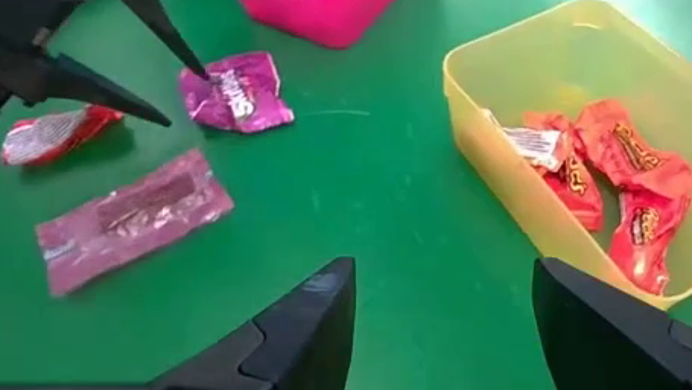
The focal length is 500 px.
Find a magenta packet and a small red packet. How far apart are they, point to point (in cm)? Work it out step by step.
Magenta packet: pixel (236, 90), depth ≈ 36.0 cm
Small red packet: pixel (55, 134), depth ≈ 34.0 cm
Offset across the image ≈ 12.4 cm
Depth offset = 36.0 - 34.0 = 2.0 cm
Distance = √(offset across the image² + depth offset²) = √(12.4² + 2.0²) = 12.6 cm
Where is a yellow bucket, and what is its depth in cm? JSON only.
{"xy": [641, 127], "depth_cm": 32.9}
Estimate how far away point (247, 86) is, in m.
0.36
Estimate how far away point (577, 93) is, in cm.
35.8
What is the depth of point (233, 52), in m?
0.41
